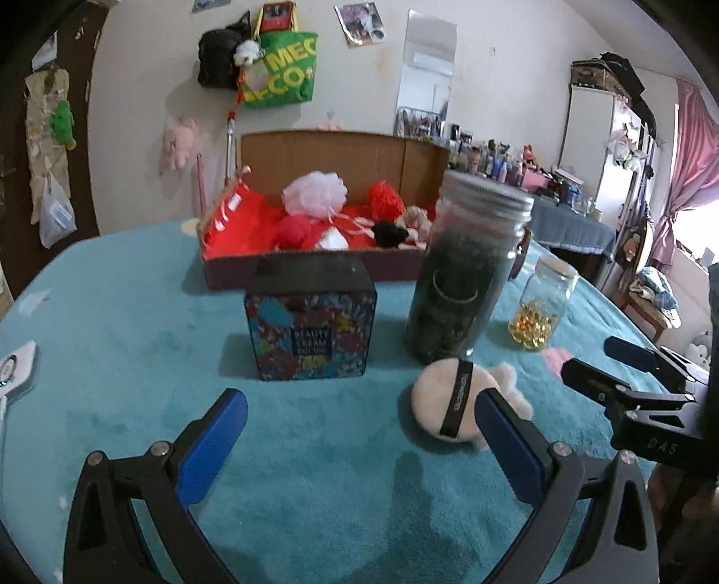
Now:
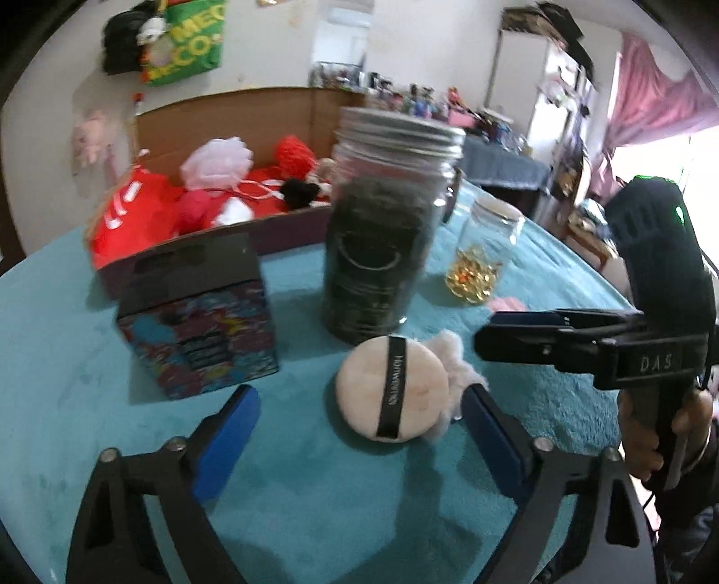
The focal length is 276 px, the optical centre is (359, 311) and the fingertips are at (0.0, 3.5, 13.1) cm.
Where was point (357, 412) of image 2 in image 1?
[426, 413]
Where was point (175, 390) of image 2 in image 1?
[271, 371]
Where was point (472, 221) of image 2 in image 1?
[536, 277]
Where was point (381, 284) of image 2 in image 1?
[460, 315]
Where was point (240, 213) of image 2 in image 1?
[339, 242]
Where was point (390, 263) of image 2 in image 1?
[470, 298]
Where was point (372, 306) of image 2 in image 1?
[450, 333]
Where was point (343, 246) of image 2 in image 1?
[434, 279]
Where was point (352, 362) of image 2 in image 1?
[427, 373]
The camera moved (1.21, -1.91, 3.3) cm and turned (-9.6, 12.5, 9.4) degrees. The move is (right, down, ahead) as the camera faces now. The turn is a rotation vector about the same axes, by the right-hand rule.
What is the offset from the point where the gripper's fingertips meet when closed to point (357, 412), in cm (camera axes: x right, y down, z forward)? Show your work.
Same point in image 1: (426, 413)
Lens distortion: small
With the camera's turn undone = (426, 413) rotated by (9.6, -12.5, -9.4) degrees = (374, 354)
Disparity in y = 354 - 412 = -58 px
Pixels from centre = 354 - 311 = 43 px
Depth = (focal length * move down - pixels from centre * move ahead) / disparity = (276 * (-1.91) - 43 * 3.3) / (-58) = (-527.16 - 141.9) / (-58) = -669.06 / (-58) = 11.5 cm
Right of the camera ≈ -0.1 cm
Down from the camera ≈ 4.4 cm
Offset = (right, down, depth) - fingertips = (-0.1, 4.4, 11.5) - (0.0, 3.5, 13.1) = (-0.1, 0.9, -1.6) cm
Between the fingers? yes
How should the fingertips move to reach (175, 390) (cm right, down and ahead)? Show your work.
Same point in image 1: (271, 371)
Lens distortion: too large to triangulate
Depth ≈ 11.7 cm
Right of the camera ≈ -9.7 cm
Down from the camera ≈ 4.1 cm
Offset = (right, down, depth) - fingertips = (-9.7, 4.1, 11.7) - (0.0, 3.5, 13.1) = (-9.7, 0.6, -1.4) cm
Between the fingers? no
